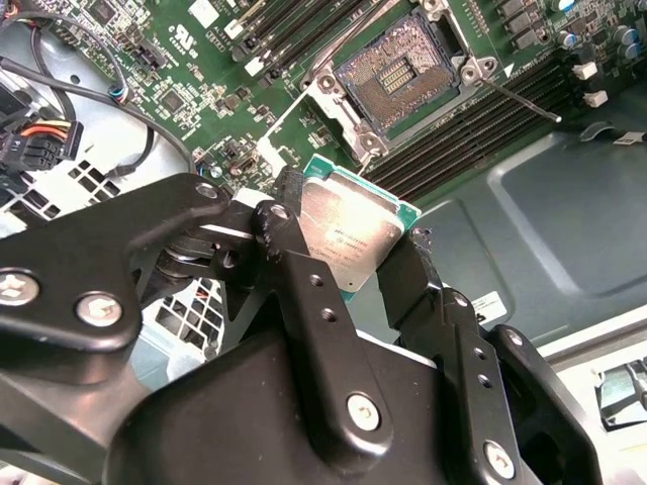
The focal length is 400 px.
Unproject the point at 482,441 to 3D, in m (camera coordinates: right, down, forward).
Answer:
(0.028, 0.036, 0.070)

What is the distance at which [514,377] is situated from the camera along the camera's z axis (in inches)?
3.98

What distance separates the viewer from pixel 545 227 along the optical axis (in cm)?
21.7

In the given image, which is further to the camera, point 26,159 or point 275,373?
point 26,159

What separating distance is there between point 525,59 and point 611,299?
0.486 ft

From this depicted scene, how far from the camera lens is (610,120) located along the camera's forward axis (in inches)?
9.29

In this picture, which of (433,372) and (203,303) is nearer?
(433,372)

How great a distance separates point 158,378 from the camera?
279 mm

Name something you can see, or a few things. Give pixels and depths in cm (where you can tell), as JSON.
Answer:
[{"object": "silver cpu cover", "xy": [336, 101], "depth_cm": 24.4}, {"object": "thin locking lever", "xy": [521, 101]}]

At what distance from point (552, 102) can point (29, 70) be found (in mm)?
311

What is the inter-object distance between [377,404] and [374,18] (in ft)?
0.712

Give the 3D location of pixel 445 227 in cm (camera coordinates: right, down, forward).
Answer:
(8.2, -0.8, 26.6)

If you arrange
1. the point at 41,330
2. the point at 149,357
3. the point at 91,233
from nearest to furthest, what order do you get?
the point at 41,330 → the point at 91,233 → the point at 149,357

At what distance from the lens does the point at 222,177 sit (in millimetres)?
283

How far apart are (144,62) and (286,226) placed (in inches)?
7.53

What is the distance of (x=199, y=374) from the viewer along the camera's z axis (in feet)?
0.216

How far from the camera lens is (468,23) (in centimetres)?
22.4

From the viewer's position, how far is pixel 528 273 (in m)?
0.201
